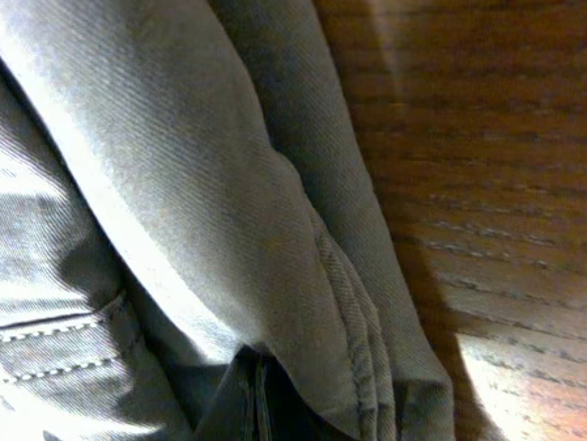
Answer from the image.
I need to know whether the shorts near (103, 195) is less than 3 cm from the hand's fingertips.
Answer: no
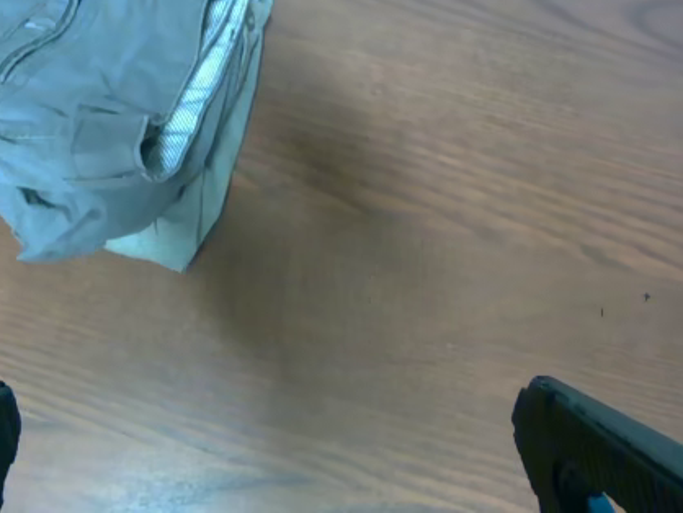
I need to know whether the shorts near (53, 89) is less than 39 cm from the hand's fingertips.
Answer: yes
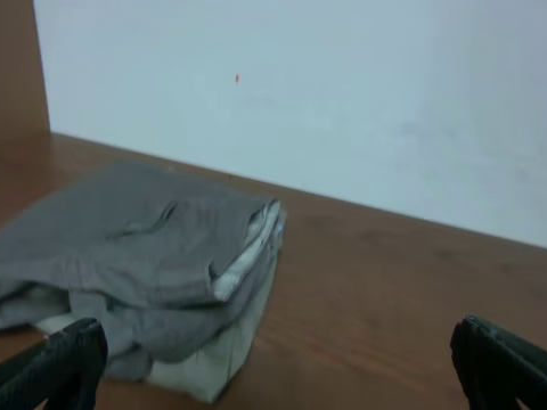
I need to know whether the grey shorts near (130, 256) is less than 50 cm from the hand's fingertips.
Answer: yes
